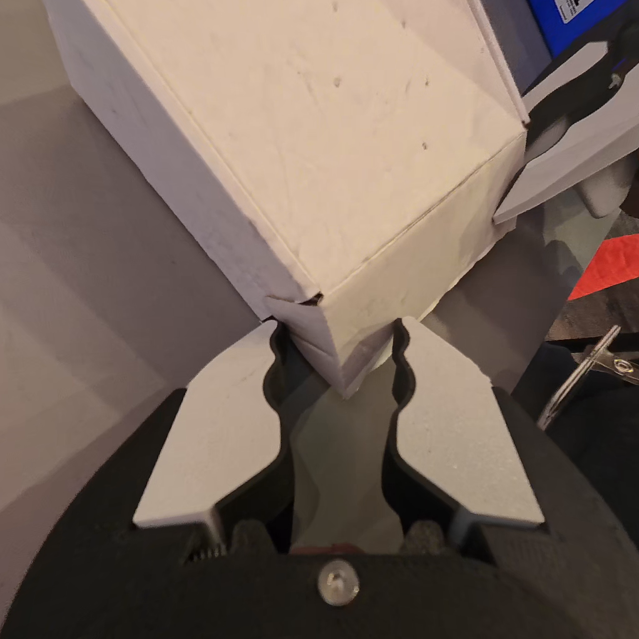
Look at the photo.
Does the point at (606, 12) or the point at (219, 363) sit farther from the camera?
The point at (606, 12).
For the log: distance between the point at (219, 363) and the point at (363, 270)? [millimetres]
54 mm.
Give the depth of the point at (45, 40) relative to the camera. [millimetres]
133 mm.
